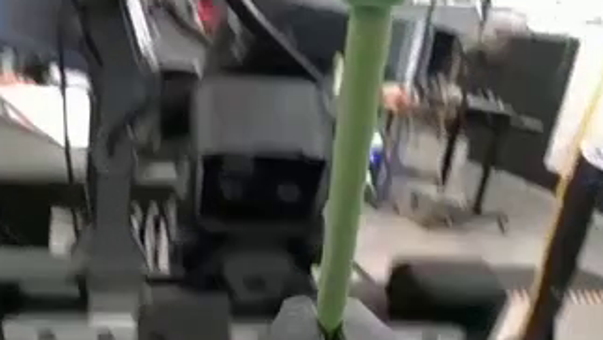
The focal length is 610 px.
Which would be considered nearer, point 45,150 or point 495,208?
point 45,150

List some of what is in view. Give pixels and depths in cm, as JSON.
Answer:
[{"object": "stem", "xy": [355, 148], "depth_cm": 8.8}]

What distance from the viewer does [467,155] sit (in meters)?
5.277

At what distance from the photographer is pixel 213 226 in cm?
21.3

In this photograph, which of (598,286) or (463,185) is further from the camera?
(463,185)

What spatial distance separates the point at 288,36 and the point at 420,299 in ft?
0.372

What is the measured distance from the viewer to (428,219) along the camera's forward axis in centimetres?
483.0

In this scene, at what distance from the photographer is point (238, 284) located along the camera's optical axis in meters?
0.209

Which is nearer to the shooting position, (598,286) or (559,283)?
(559,283)

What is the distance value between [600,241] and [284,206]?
566.1 centimetres

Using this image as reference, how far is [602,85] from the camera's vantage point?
5.048 m

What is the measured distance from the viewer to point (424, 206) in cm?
507.0

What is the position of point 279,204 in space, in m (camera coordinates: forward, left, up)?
(0.213, 0.008, -0.013)

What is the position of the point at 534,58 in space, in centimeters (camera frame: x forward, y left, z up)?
(489.2, -180.6, 85.2)

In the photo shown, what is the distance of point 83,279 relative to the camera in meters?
0.210

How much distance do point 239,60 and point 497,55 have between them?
16.399ft

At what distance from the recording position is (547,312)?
8.967ft

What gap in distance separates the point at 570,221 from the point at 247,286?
8.755ft
